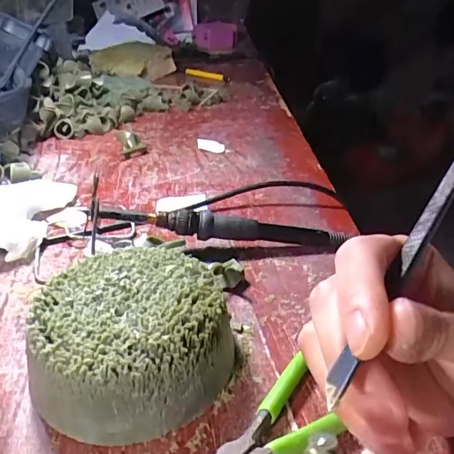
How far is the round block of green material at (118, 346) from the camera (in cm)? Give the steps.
Endpoints: (26, 346), (234, 346)
Physical size ≈ 11.2 cm
Apparent size = 234 - 26 = 208 px
Focal length ≈ 460 px
Depth = focal length × physical size / apparent size = 460 × 11.2 / 208 = 24.8 cm
